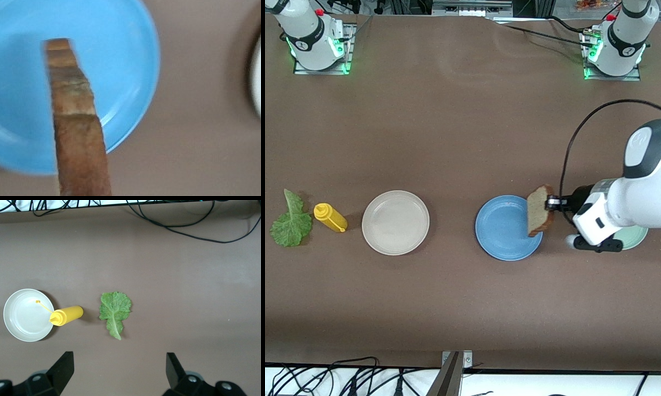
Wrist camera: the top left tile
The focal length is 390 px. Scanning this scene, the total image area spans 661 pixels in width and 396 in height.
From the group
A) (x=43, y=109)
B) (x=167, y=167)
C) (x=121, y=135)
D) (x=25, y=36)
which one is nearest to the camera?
(x=25, y=36)

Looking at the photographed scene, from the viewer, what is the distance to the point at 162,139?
462 mm

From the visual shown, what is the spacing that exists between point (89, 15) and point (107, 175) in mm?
236

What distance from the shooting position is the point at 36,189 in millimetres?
408

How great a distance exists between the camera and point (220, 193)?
547mm

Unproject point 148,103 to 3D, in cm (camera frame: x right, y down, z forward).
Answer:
(1.8, 0.5, 40.8)

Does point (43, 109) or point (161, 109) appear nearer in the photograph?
point (43, 109)

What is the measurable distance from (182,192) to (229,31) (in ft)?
0.702

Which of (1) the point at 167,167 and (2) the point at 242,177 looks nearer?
(1) the point at 167,167

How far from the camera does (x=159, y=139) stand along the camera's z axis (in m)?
0.460

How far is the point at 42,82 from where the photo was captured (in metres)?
0.358

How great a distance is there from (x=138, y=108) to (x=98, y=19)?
0.341 feet

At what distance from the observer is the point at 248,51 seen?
1.566 ft

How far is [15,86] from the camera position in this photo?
34.7 centimetres

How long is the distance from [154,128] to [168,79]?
6.0 cm

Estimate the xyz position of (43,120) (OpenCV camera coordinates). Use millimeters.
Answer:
(-84, 22, 372)

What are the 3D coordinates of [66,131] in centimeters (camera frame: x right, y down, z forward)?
(-2.5, 1.3, 14.9)

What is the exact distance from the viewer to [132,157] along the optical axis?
1.479 feet

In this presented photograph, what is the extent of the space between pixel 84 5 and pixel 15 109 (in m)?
0.115

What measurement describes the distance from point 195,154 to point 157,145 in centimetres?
6.4

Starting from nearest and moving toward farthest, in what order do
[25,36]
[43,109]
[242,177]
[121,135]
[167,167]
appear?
[25,36] → [43,109] → [121,135] → [167,167] → [242,177]

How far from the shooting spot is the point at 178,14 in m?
0.410

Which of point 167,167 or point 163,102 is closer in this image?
point 163,102
